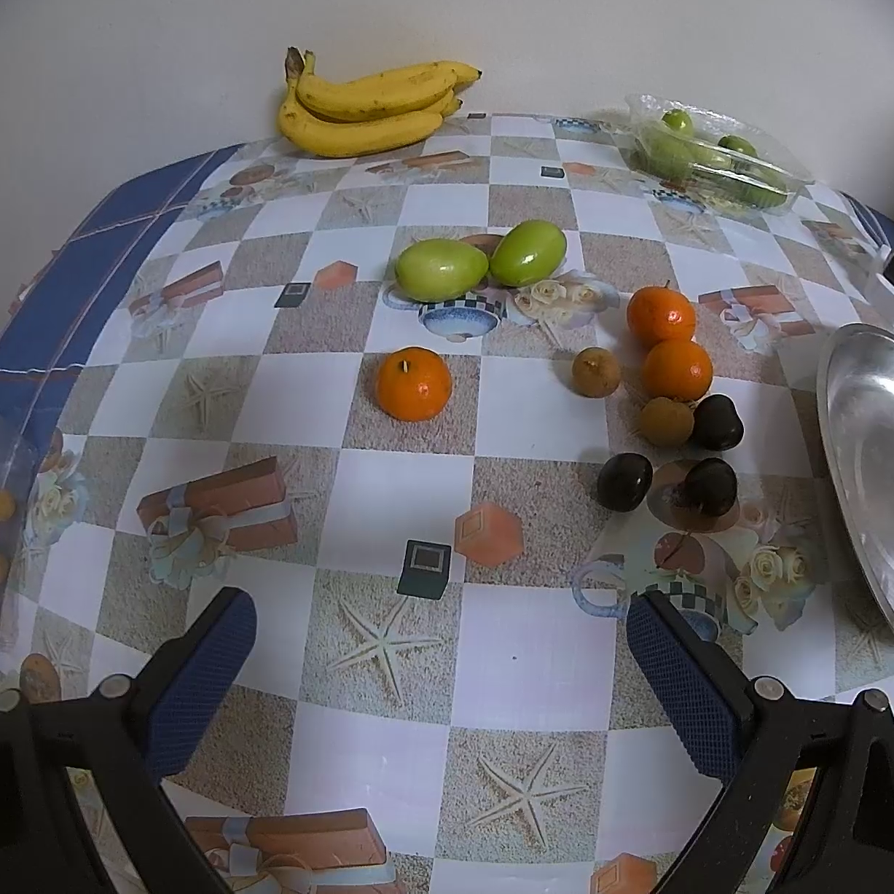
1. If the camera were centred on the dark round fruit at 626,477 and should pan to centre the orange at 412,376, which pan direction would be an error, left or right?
Right
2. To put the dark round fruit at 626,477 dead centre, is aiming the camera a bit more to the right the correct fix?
Yes
